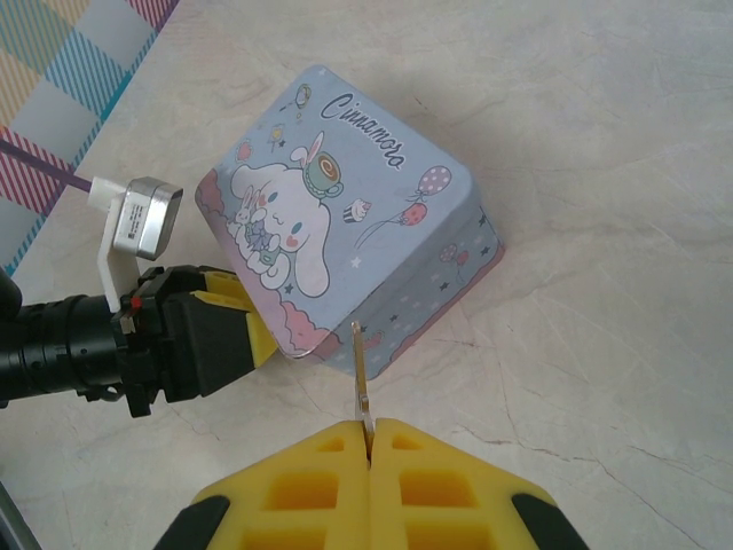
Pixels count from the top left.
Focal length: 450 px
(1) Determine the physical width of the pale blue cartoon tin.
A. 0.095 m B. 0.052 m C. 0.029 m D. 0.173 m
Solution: D.
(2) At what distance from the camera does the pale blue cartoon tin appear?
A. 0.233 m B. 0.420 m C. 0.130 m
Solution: A.
